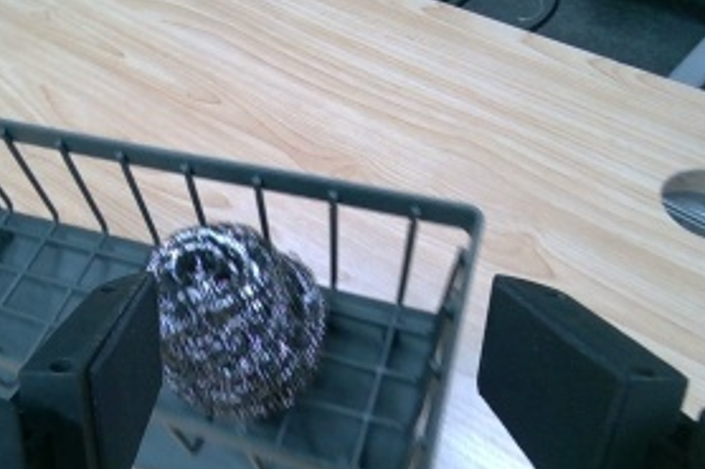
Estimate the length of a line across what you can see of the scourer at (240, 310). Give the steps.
Real size ≈ 6.4 cm
Opposite edges: (227, 224), (257, 419)
Apparent size = √((257 - 227)² + (419 - 224)²) = 197 px
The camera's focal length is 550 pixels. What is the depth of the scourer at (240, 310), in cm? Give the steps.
Depth = focal length · real size / apparent size = 550 · 6.4 / 197 = 17.9 cm
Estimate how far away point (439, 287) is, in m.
0.276
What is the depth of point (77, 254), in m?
0.260
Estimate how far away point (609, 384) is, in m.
0.070
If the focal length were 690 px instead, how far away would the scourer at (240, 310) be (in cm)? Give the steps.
Depth = focal length · real size / apparent size = 690 · 6.4 / 197 = 22.4 cm
